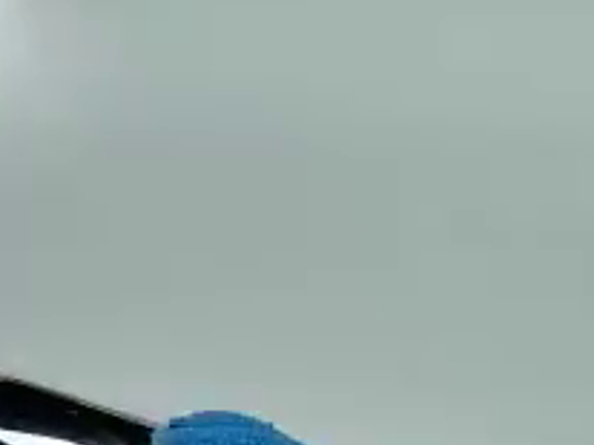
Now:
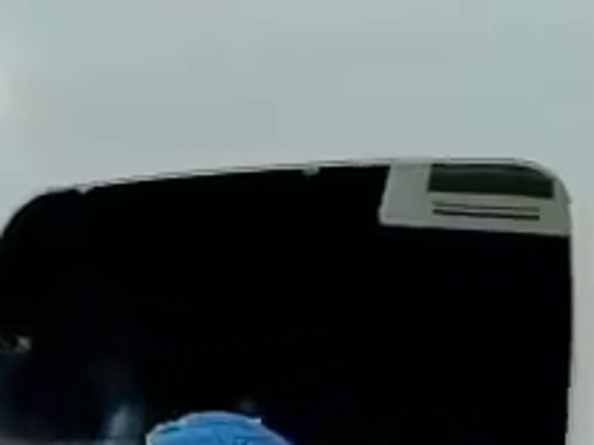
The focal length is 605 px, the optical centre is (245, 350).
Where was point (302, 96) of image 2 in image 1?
[388, 311]
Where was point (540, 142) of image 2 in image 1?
out of view
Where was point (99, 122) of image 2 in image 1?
[90, 249]
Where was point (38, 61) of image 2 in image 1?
[28, 96]
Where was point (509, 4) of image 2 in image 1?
out of view
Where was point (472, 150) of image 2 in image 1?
out of view
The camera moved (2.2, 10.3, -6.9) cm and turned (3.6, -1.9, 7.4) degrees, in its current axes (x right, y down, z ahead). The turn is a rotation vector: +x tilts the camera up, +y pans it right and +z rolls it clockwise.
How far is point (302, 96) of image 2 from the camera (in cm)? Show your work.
Match in image 1: (388, 311)
Lens distortion: too large to triangulate
Depth by eye ≈ 24.2 cm
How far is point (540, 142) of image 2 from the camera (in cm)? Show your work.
Match in image 1: out of view, so can't triangulate
Depth by eye ≈ 18.4 cm
